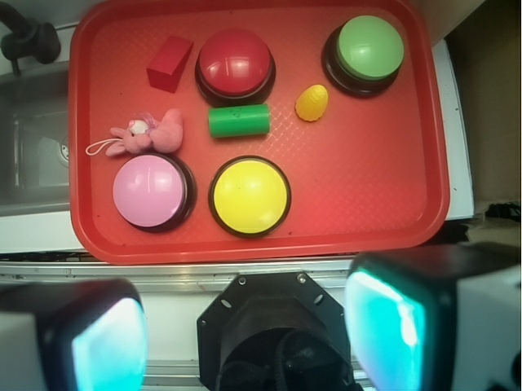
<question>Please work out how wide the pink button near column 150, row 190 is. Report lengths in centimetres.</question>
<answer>Approximately 6.7 cm.</answer>
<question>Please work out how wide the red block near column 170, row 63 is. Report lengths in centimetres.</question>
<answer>Approximately 3.1 cm.</answer>
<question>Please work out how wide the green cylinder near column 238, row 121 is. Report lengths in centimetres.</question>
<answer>Approximately 3.0 cm.</answer>
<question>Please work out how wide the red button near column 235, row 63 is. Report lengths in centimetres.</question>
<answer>Approximately 7.6 cm.</answer>
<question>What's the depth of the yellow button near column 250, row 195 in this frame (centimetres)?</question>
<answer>Approximately 25.6 cm.</answer>
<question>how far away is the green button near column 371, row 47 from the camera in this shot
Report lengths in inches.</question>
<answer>Approximately 10.5 in.</answer>
